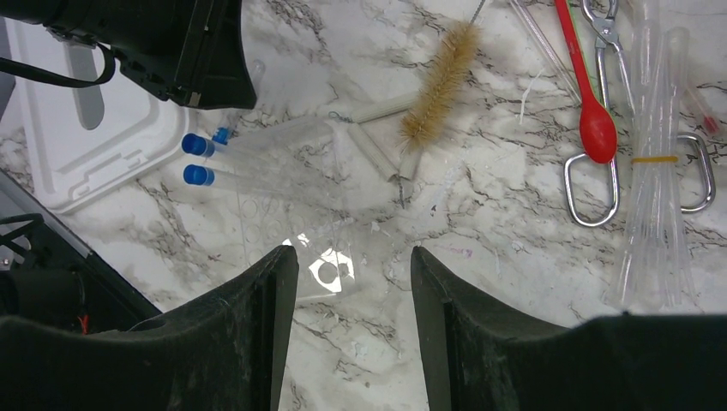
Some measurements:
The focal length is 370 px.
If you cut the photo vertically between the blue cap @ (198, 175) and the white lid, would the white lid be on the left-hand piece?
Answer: yes
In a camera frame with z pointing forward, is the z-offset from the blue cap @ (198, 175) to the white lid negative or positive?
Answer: positive
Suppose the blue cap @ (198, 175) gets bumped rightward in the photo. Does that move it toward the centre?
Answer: yes
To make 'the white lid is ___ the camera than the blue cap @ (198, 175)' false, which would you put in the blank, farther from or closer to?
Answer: closer to
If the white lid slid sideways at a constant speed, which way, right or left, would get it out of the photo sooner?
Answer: left
